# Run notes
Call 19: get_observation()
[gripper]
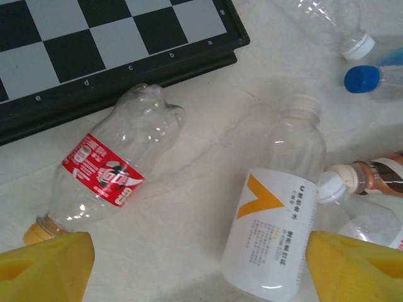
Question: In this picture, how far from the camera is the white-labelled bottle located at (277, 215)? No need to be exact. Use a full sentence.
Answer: Seen from the camera, the white-labelled bottle located at (277, 215) lies at a depth of 197mm.

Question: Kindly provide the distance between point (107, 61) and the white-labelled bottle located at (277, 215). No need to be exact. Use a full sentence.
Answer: Measured point to point, point (107, 61) and the white-labelled bottle located at (277, 215) are 193mm apart.

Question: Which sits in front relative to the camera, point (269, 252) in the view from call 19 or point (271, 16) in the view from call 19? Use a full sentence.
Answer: Of point (269, 252) in the view from call 19 and point (271, 16) in the view from call 19, the one in front from the camera's view is point (269, 252) in the view from call 19.

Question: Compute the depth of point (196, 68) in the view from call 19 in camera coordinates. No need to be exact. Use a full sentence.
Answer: The z-distance from the camera to point (196, 68) in the view from call 19 is 261mm.

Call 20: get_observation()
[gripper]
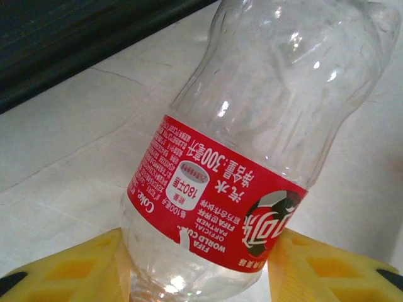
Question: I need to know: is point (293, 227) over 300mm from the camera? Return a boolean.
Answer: False

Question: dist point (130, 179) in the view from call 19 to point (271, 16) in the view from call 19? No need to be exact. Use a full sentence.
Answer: As the crow flies, point (130, 179) in the view from call 19 to point (271, 16) in the view from call 19 is 259mm.

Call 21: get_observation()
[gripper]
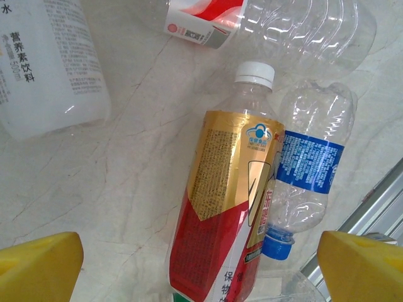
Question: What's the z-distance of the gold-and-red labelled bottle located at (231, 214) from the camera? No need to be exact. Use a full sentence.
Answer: The camera sees the gold-and-red labelled bottle located at (231, 214) at a depth of 168mm.

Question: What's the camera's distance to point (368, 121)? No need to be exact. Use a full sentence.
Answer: Seen from the camera, point (368, 121) lies at a depth of 264mm.

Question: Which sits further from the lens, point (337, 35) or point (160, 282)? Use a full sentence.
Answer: Out of point (160, 282) and point (337, 35), the one further from the camera is point (160, 282).

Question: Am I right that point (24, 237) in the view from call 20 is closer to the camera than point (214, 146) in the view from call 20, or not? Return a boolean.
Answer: False

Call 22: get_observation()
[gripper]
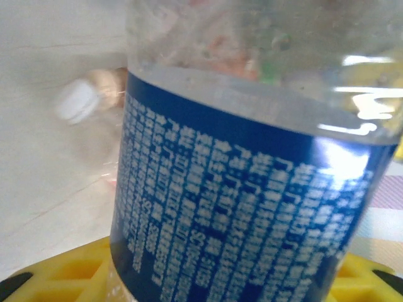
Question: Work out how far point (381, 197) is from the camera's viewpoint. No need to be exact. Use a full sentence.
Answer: In this image, the depth of point (381, 197) is roughly 618mm.

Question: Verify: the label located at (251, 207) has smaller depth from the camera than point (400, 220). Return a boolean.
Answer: True

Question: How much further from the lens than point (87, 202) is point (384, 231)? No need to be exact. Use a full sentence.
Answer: Compared with point (87, 202), point (384, 231) is farther from the lens by 407mm.

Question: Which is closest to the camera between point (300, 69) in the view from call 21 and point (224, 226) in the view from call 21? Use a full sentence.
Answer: Between point (300, 69) in the view from call 21 and point (224, 226) in the view from call 21, the one closer to the camera is point (224, 226) in the view from call 21.

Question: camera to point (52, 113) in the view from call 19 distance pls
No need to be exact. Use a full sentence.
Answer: The picture puts point (52, 113) in the view from call 19 at a depth of 215mm.

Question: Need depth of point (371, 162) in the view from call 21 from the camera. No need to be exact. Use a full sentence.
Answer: The range from the camera to point (371, 162) in the view from call 21 is 271mm.

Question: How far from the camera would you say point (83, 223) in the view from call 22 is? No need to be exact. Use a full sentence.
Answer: The camera's distance to point (83, 223) in the view from call 22 comes out to 218mm.

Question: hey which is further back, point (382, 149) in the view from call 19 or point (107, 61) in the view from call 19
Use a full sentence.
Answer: Depth comparison of point (382, 149) in the view from call 19 and point (107, 61) in the view from call 19: the farther is point (382, 149) in the view from call 19.

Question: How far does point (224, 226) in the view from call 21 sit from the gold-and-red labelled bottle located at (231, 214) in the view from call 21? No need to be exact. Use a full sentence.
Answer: Going straight from the gold-and-red labelled bottle located at (231, 214) in the view from call 21 to point (224, 226) in the view from call 21 covers 10mm.

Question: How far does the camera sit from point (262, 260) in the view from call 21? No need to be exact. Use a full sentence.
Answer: Looking through the camera, point (262, 260) in the view from call 21 is about 258mm away.

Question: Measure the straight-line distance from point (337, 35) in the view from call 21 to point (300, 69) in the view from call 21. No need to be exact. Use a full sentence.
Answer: The distance separating point (337, 35) in the view from call 21 and point (300, 69) in the view from call 21 is roughly 35mm.

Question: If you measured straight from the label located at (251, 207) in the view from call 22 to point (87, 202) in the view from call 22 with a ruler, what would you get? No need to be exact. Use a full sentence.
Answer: The distance of the label located at (251, 207) in the view from call 22 from point (87, 202) in the view from call 22 is about 210mm.

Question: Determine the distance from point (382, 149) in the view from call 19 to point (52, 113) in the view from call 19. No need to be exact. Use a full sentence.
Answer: Measured point to point, point (382, 149) in the view from call 19 and point (52, 113) in the view from call 19 are 368mm apart.

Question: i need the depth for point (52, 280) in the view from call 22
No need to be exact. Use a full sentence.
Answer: Along the camera's viewing axis, point (52, 280) in the view from call 22 is 60mm out.

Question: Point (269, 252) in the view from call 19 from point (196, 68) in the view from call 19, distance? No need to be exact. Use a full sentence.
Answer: The segment joining point (269, 252) in the view from call 19 and point (196, 68) in the view from call 19 has a length of 190mm.

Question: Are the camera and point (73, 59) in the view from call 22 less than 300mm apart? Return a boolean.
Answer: True

